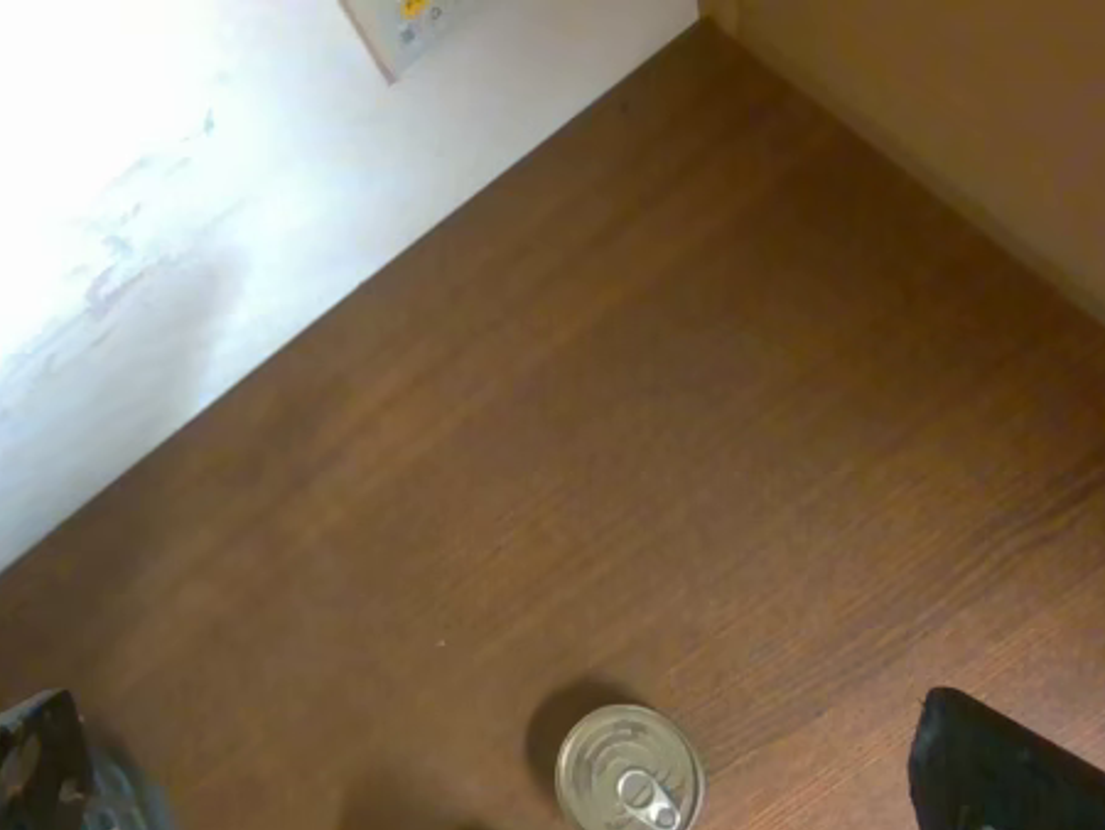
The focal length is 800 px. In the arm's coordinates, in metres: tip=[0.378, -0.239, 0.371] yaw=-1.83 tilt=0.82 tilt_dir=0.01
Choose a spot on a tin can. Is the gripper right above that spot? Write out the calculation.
Tin can: at (629, 772)
Spot straight below the gripper: (699, 736)
Gap right in the picture ≈ -0.034 m
Gap up in the picture ≈ -0.018 m
Picture right, in the arm's axes = (cos(yaw), sin(yaw)) = (cos(-1.83), sin(-1.83)) = (-0.256, -0.967)
Picture up, in the arm's axes = (-sin(yaw), cos(yaw)) = (0.967, -0.256)
Move = gap right * picture right + gap up * picture up = -0.034 * (-0.256, -0.967) + (-0.018) * (0.967, -0.256) = (-0.009, 0.037) m
Target = tip + move = (0.378, -0.239) + (-0.009, 0.037) = (0.369, -0.202) m
Length of the move = sqrt((-0.009)^2 + 0.037^2) = 0.038 m
Lined up (within 0.02 m)? 0.038 >= 0.02, so no
